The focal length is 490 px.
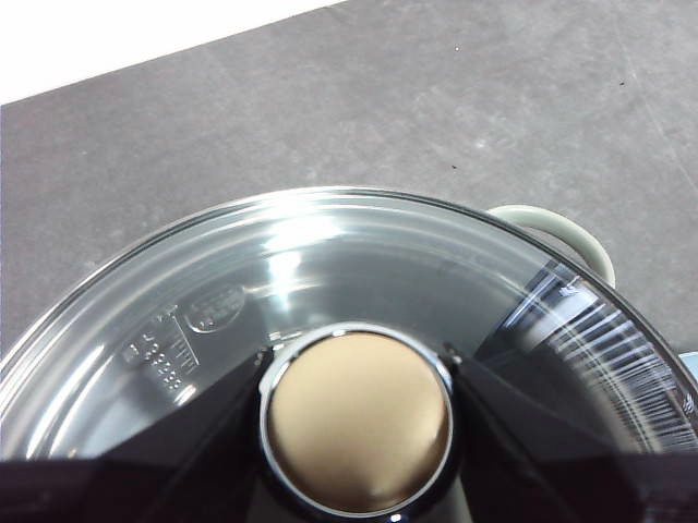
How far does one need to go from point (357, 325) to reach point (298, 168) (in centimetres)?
33.5

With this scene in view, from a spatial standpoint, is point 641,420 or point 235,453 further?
point 641,420

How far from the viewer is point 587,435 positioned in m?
0.09

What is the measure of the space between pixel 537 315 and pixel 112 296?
6.56 inches

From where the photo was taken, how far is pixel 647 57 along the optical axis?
0.54 metres

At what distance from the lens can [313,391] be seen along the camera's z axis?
0.10 meters

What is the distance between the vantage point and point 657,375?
0.17m

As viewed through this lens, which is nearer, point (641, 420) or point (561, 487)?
point (561, 487)

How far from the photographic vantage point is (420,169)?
17.04 inches

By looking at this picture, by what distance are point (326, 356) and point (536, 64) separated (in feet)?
1.70

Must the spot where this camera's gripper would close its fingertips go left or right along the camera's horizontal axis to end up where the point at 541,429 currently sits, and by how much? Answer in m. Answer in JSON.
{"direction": "right", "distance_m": 0.032}

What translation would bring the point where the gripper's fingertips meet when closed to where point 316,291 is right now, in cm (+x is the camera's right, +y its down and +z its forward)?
(-1.6, -1.5, 6.9)

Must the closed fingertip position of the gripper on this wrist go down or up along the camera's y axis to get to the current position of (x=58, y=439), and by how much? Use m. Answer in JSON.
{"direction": "down", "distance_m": 0.033}

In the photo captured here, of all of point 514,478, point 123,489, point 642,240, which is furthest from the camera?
point 642,240

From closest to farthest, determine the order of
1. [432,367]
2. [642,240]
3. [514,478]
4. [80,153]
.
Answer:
[514,478]
[432,367]
[642,240]
[80,153]

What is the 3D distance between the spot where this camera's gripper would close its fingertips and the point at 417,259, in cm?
7.5

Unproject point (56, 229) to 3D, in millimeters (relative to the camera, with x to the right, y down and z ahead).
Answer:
(-238, -26, 394)

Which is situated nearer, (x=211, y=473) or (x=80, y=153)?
(x=211, y=473)

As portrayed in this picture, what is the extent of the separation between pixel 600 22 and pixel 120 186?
0.56 meters

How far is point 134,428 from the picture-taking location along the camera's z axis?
173 mm

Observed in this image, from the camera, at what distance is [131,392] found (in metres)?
0.18

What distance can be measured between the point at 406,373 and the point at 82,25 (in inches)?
20.73

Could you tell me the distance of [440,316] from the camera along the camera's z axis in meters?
0.20

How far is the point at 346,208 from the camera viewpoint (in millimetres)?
198

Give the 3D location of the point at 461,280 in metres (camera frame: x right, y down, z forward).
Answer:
(0.042, 0.007, 0.198)

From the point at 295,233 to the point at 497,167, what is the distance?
289mm

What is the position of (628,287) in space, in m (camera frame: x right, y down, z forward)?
(0.199, 0.018, 0.364)
